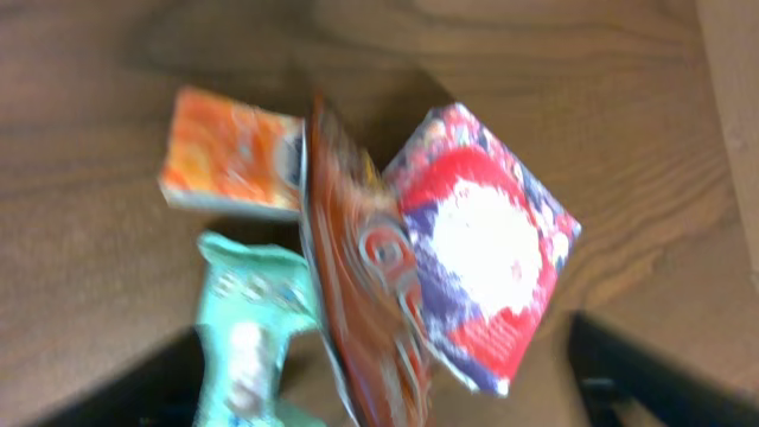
claw alignment to the orange packet @ <230, 172> - 71 mm to the left; 11 mm up
the green packet @ <259, 301> depth along approach from the jaw tips - 75 mm
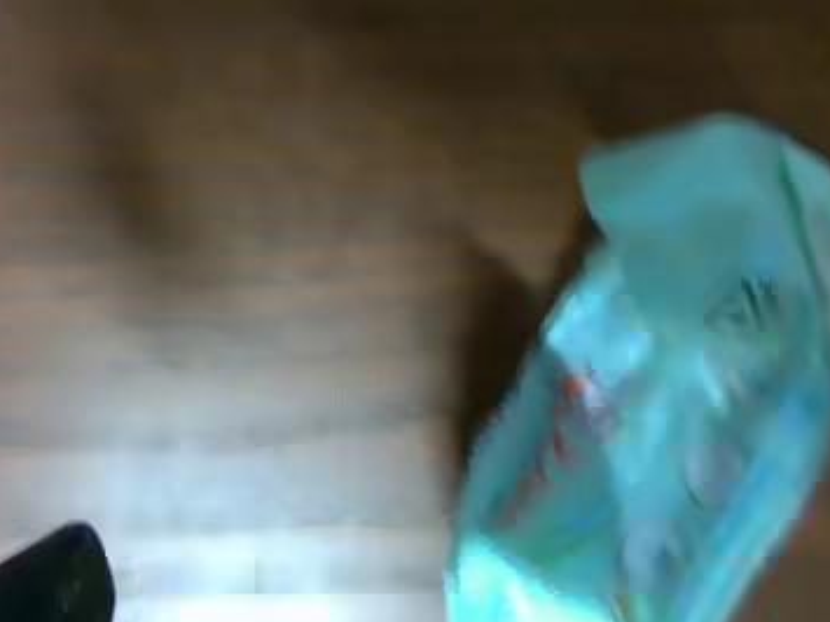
the green packet depth along approach from the jaw tips - 38 mm
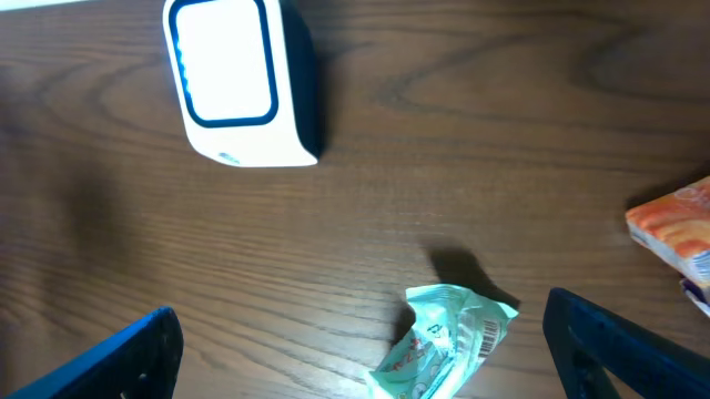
the white barcode scanner depth along approach from the jaw tips - 177 mm
